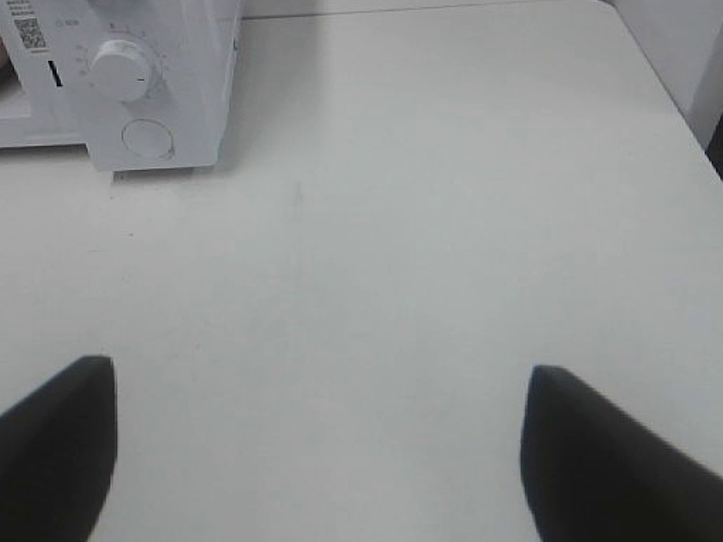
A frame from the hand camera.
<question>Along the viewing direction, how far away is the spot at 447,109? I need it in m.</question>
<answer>Depth: 0.575 m.</answer>
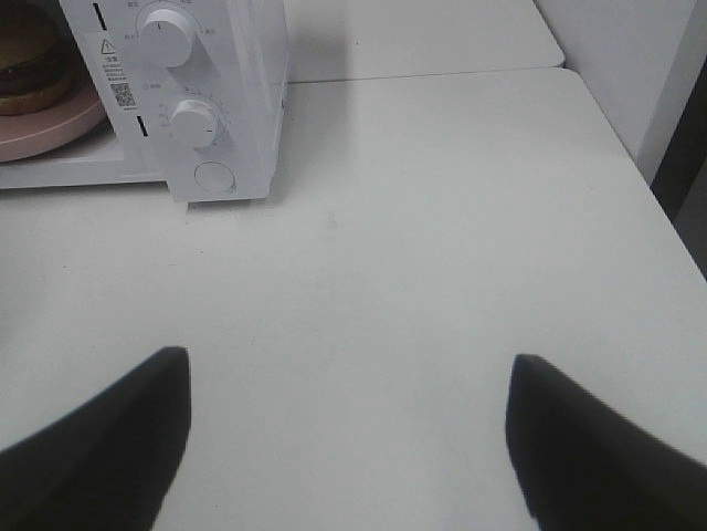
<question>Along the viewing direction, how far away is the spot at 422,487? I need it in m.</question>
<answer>Depth: 0.346 m.</answer>
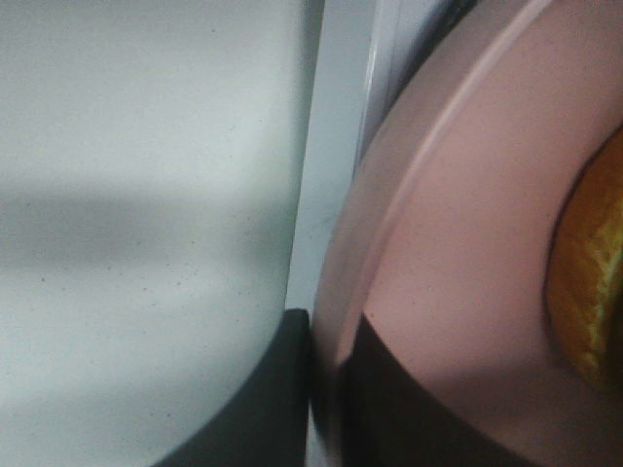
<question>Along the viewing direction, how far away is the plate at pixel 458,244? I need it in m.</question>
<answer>Depth: 0.127 m.</answer>
